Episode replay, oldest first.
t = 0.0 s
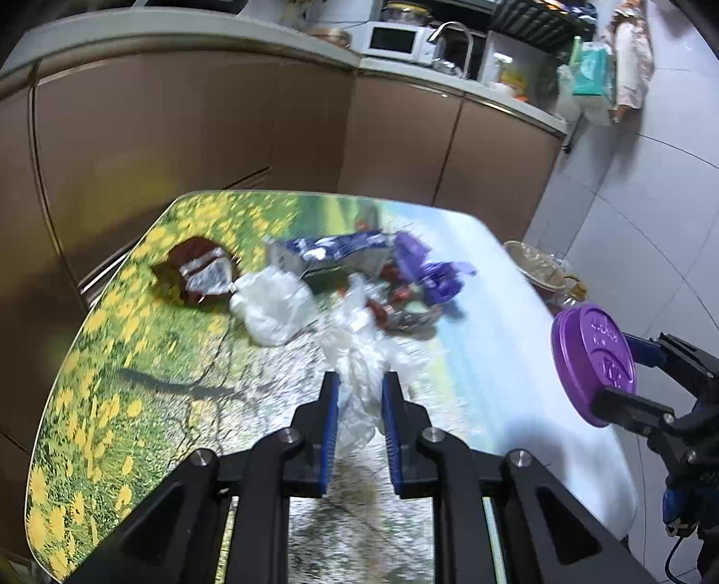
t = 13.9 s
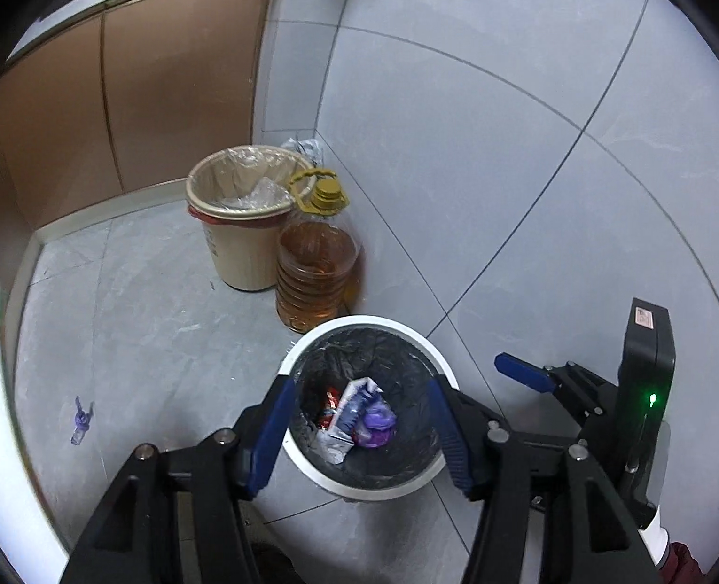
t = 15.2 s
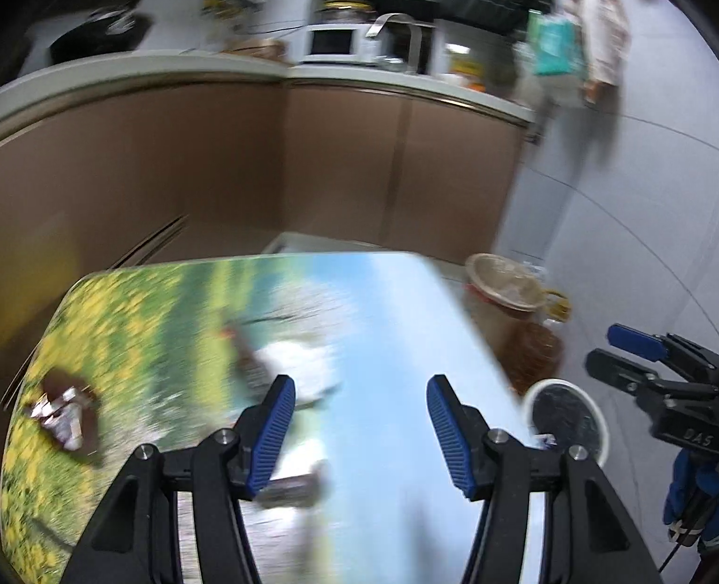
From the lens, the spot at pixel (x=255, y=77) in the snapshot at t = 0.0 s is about 473 mm away.
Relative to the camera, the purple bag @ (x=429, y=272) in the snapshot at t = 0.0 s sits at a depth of 299 mm.
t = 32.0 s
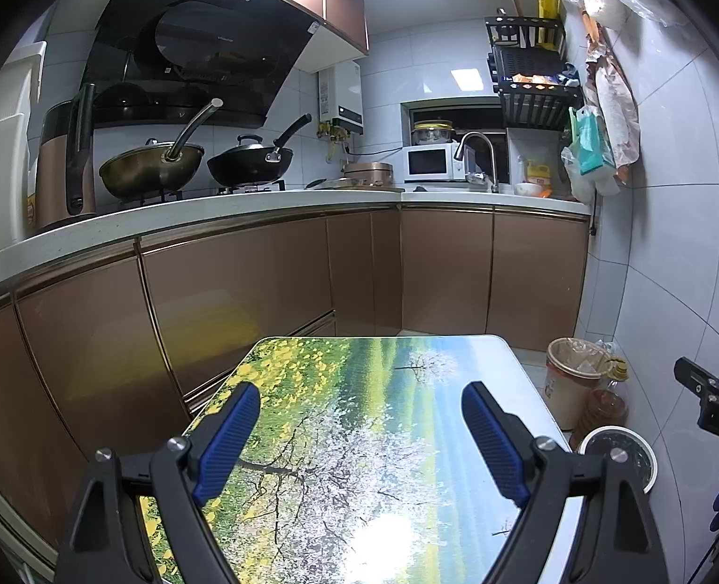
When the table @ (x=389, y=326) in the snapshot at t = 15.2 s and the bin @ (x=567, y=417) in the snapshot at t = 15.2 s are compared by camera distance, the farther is the bin.
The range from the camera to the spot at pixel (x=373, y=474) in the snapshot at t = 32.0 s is 302 mm.
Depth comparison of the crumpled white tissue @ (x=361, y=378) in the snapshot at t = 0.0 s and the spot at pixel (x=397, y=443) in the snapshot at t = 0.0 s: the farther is the crumpled white tissue @ (x=361, y=378) in the snapshot at t = 0.0 s.
